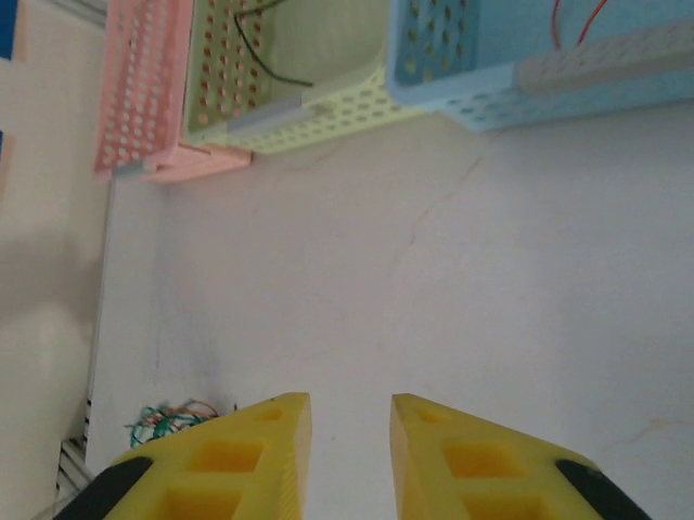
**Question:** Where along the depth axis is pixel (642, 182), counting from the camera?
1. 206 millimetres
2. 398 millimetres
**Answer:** 1

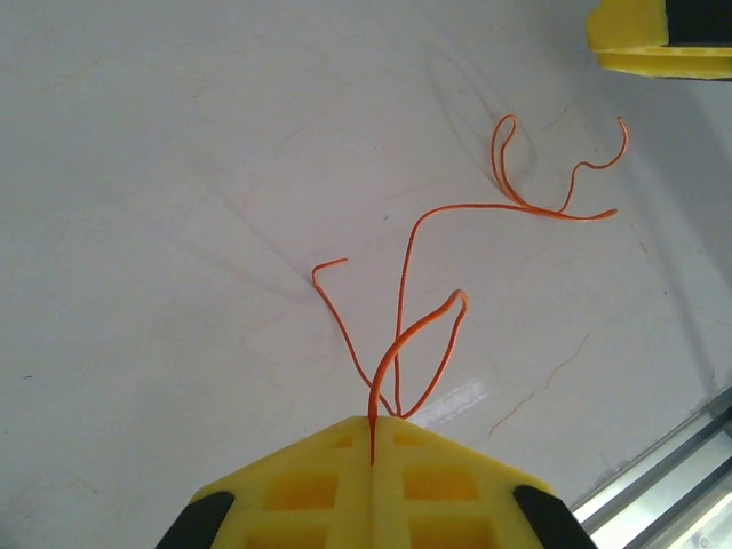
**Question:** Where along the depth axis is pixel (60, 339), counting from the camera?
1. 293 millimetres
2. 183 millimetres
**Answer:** 2

